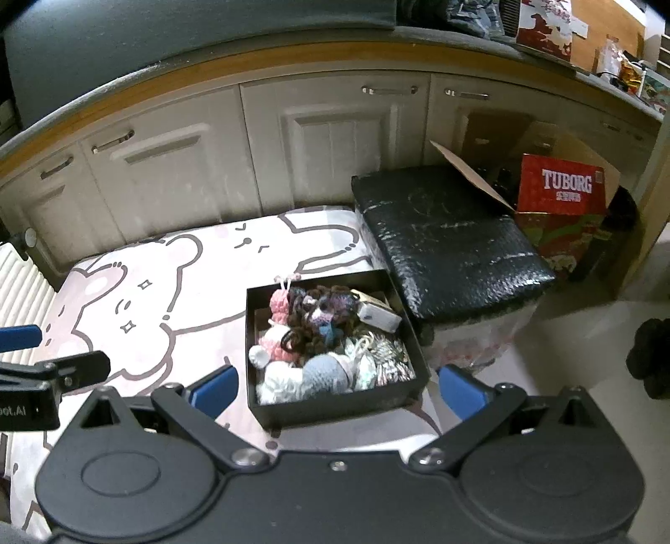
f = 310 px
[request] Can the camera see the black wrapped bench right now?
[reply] Yes.
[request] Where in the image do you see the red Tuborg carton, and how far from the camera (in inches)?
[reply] (561, 188), 18in
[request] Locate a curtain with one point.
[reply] I can't see the curtain here.
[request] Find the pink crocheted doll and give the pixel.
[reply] (279, 304)
